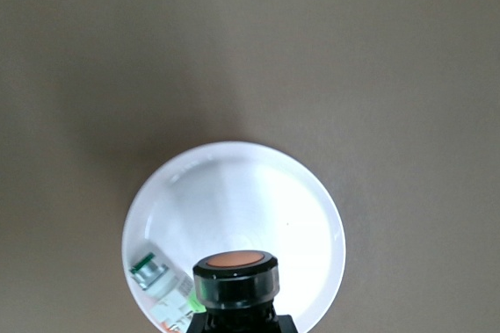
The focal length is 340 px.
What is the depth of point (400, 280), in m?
0.308
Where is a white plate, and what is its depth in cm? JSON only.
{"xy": [224, 197], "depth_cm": 29.0}
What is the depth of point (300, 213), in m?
0.292
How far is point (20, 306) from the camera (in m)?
0.301
